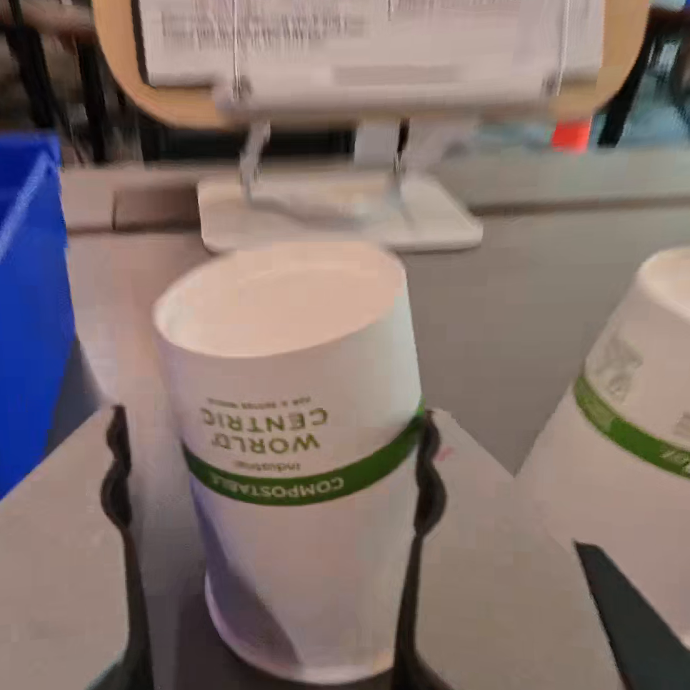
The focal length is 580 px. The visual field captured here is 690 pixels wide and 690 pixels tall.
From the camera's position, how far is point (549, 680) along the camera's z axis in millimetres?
66

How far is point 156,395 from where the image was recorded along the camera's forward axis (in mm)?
294

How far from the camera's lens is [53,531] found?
3.21 inches

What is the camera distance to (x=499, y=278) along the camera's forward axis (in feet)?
1.462

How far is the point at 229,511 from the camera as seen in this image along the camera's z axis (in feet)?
0.436

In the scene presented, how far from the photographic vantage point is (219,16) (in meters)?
0.360

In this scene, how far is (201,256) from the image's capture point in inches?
17.61

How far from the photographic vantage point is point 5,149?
11.57 inches
